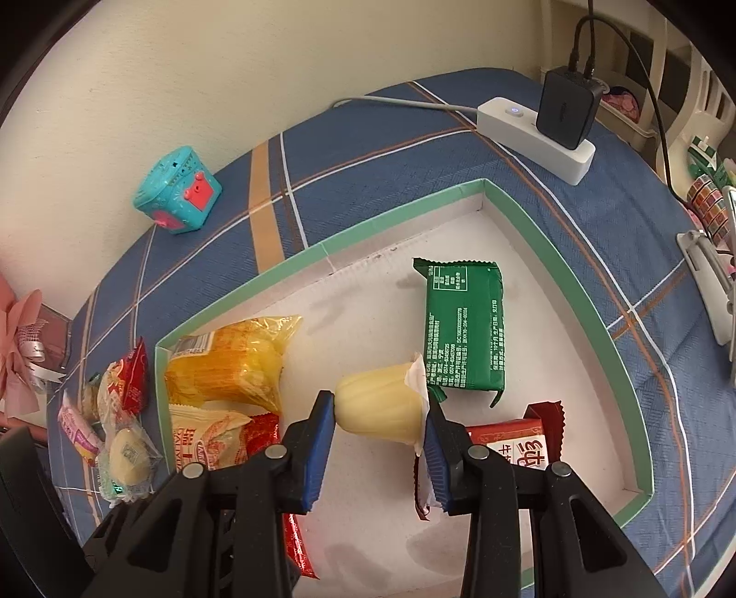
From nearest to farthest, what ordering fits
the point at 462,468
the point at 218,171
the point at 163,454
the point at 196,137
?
the point at 462,468, the point at 163,454, the point at 196,137, the point at 218,171

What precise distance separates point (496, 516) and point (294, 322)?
156 millimetres

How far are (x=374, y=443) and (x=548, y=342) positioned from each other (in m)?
0.118

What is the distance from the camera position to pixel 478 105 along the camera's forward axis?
0.778 feet

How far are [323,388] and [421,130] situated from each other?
0.255 m

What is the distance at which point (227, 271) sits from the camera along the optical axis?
8.85 inches

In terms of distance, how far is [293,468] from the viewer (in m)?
0.071

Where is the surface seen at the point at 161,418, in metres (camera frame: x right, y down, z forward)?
(-0.161, 0.072, 0.163)

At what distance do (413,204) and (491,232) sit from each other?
0.059m

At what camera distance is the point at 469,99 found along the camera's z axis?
245mm

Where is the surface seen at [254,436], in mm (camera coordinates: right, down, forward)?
(-72, 68, 152)

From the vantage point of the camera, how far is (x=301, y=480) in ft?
0.221

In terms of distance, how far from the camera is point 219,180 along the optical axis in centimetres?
30.2

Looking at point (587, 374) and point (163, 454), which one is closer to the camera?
point (587, 374)

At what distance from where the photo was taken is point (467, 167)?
0.671ft

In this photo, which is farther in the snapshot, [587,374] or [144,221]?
[144,221]

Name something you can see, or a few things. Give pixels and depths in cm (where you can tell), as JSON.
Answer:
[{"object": "black charger", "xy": [543, 124], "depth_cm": 15.7}, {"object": "pale yellow jelly cup", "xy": [382, 410], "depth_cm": 10.0}, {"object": "pink bouquet", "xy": [23, 345]}, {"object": "green pack", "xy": [465, 322], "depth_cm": 13.4}, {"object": "red pack", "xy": [520, 449], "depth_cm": 11.0}]

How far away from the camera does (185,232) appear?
0.909 feet
